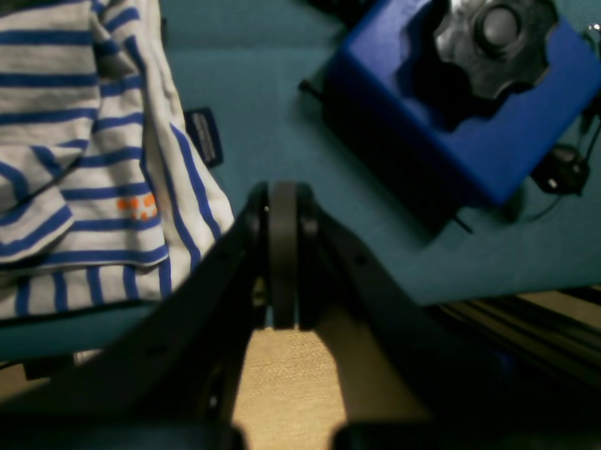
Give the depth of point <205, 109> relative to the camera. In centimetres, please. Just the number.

18.9

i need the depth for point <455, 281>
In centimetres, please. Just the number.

24.1

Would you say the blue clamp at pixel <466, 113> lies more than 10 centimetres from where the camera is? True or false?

true

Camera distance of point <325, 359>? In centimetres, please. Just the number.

102.9

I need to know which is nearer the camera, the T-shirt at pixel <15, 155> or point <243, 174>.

T-shirt at pixel <15, 155>

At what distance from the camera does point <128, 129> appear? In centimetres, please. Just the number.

16.5

